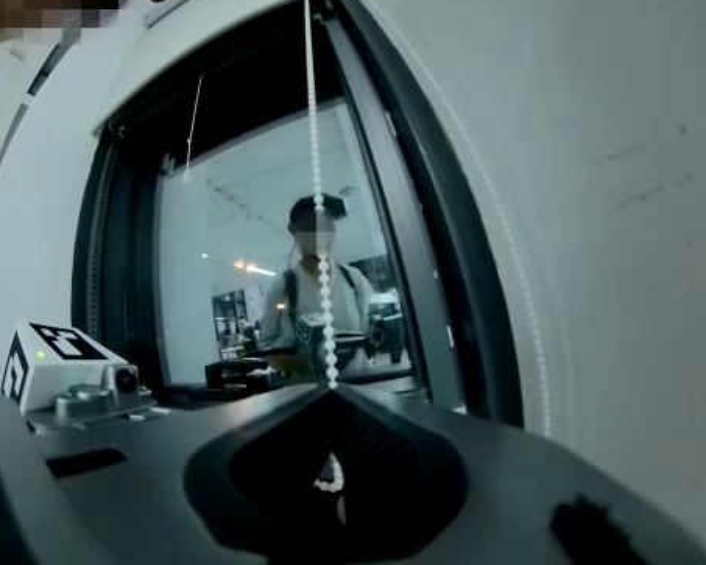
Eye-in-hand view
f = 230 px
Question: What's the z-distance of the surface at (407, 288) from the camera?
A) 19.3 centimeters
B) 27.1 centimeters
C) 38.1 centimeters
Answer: B

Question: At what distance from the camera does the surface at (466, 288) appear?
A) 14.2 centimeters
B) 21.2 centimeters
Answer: B

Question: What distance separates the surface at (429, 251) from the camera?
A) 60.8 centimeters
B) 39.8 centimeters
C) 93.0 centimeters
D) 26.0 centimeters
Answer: D

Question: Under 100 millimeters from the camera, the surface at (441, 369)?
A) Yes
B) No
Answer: B

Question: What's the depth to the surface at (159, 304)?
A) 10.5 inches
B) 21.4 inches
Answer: B

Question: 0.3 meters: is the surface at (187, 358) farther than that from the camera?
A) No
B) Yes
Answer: B

